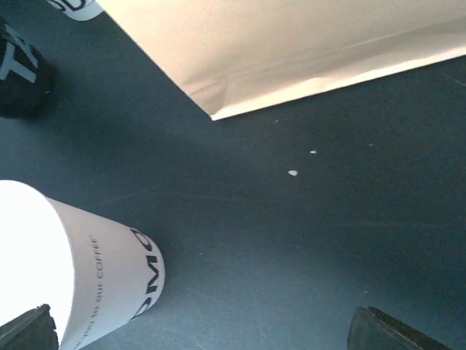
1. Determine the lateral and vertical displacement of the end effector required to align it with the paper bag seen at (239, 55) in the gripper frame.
0.7 inches right and 2.7 inches up
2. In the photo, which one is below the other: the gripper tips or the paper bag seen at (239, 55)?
the gripper tips
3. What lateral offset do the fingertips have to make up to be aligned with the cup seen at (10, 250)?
3.2 inches left
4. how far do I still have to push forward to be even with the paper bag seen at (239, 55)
approximately 3.7 inches
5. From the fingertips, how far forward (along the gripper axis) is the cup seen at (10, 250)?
approximately 1.9 inches
